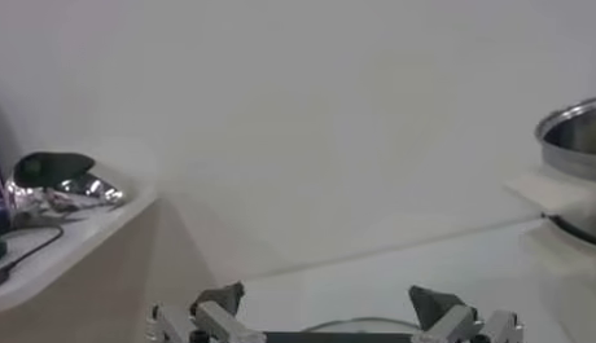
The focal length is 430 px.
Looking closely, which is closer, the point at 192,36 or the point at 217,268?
the point at 192,36

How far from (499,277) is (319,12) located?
1.508 ft

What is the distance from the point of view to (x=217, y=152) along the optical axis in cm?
71.0

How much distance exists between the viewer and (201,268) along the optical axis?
76.6 cm

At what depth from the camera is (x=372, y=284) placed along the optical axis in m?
0.638

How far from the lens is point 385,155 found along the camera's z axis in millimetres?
681

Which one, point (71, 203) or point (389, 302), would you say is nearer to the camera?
point (389, 302)

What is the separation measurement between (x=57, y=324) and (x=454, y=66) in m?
0.861

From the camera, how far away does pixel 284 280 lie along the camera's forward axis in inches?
28.59

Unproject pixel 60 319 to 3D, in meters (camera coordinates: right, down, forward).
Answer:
(-0.462, 0.287, 0.827)

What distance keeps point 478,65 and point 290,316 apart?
464 millimetres

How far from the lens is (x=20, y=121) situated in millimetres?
740

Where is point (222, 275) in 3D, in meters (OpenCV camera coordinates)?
(-0.136, 0.186, 0.765)

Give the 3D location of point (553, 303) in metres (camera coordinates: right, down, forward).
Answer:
(0.309, 0.159, 0.495)

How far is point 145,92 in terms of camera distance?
700mm

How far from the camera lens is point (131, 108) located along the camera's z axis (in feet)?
2.327

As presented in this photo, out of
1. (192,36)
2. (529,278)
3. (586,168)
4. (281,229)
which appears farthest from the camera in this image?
(281,229)

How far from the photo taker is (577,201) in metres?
0.310

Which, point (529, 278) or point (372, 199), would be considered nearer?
point (529, 278)

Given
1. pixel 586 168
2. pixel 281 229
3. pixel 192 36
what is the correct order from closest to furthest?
pixel 586 168 < pixel 192 36 < pixel 281 229

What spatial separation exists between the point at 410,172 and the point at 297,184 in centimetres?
18.4

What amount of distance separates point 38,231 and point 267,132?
14.62 inches

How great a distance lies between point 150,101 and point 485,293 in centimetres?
57.8
